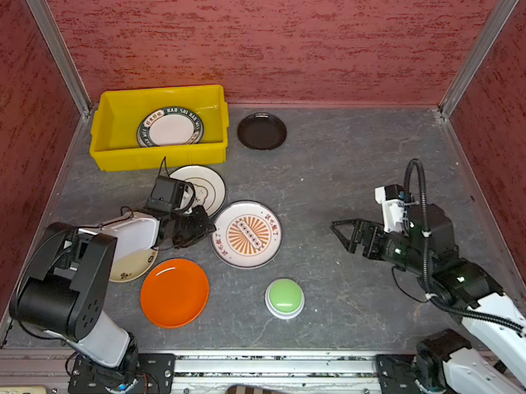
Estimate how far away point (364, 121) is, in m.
1.22
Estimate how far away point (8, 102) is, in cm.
88.7
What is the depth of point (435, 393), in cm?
72.3
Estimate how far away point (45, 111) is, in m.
1.05
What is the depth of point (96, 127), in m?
1.06
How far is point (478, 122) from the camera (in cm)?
113.5
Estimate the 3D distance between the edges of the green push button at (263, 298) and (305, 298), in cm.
9.1
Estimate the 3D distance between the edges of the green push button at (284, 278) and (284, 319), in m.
0.09
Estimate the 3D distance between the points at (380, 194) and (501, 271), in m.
0.47
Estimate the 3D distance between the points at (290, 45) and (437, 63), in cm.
46.1
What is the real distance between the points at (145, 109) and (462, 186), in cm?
96.1
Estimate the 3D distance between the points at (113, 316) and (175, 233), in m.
0.24
